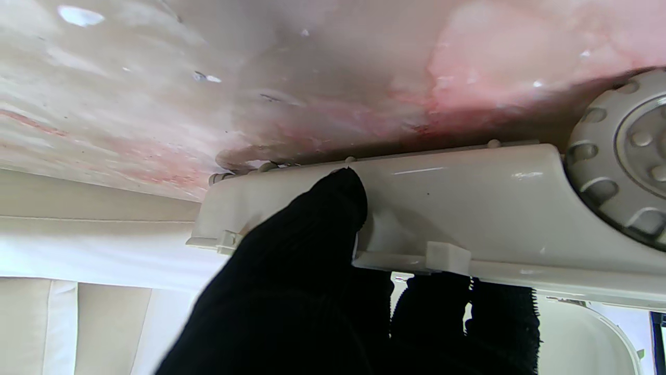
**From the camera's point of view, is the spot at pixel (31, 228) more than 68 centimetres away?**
No

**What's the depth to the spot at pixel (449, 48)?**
9.4 centimetres

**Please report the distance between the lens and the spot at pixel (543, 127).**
12.8 centimetres

